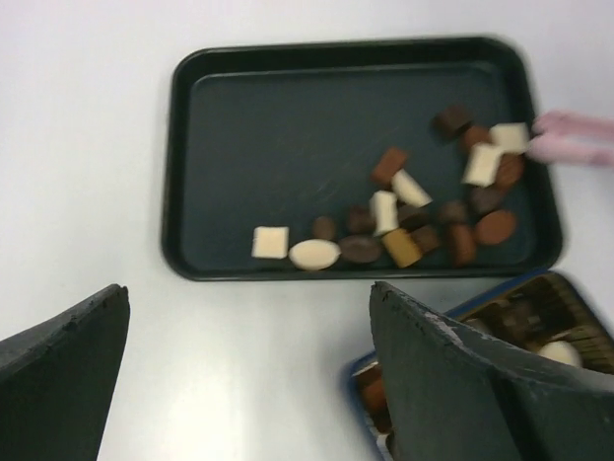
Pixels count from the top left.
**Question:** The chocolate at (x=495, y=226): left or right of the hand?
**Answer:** right

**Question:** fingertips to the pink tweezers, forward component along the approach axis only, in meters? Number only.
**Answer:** 0.168

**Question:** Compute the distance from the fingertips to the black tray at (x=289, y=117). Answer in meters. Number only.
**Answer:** 0.313

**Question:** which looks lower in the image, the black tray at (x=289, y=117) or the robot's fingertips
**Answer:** the robot's fingertips

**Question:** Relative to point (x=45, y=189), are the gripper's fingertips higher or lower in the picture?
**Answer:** lower

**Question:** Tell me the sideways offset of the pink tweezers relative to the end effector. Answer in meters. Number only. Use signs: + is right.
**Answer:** 0.218

